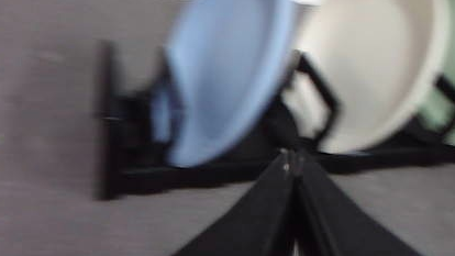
Prompt: What's the fingertip-to-target distance if the target is the black plate rack near (133, 165)?
Response: about 301mm

Prompt: Is the target, the blue plate near (228, 44), left or right of where the fingers are?
Response: left

Prompt: How far must I push the gripper forward so the fingertips line up with the blue plate near (228, 44)?
Response: about 314mm

